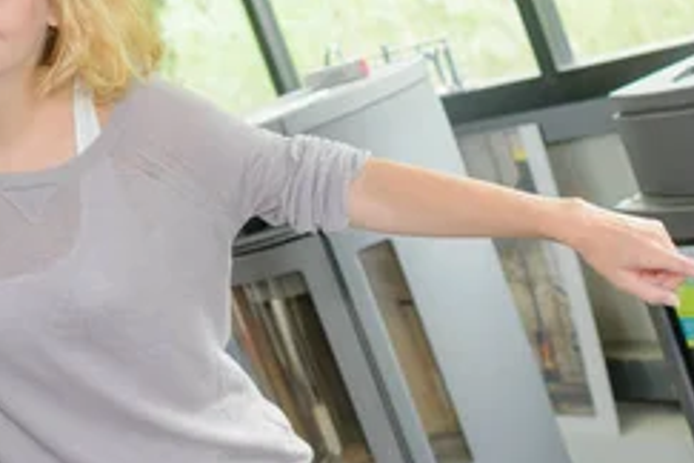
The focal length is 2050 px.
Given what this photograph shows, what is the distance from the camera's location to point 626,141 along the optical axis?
306 cm

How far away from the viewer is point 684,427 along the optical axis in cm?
454

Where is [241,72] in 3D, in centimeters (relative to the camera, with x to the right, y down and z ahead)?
(-32, -47, 613)

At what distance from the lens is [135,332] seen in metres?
2.29

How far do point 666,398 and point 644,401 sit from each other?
99mm

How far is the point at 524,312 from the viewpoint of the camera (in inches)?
196

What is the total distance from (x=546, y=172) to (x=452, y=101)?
0.46 metres

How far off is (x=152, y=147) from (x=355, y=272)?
166cm

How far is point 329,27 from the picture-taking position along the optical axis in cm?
563

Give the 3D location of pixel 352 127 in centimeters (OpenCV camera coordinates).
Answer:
(1, -20, 404)

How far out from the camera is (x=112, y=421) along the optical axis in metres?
2.30

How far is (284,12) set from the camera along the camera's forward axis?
19.2 ft

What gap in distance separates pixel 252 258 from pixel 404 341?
0.34 meters

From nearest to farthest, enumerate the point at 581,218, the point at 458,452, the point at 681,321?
the point at 581,218 < the point at 681,321 < the point at 458,452

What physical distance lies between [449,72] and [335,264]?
1.35 metres

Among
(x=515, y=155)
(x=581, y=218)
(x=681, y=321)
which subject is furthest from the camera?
(x=515, y=155)

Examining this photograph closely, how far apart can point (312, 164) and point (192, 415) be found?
1.06ft

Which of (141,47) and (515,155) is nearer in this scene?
(141,47)

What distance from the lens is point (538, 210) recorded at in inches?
89.5

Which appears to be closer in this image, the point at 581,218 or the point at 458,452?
the point at 581,218

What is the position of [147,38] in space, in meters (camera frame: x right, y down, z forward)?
(-0.24, -0.23, 2.47)

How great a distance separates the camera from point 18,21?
2.36 meters
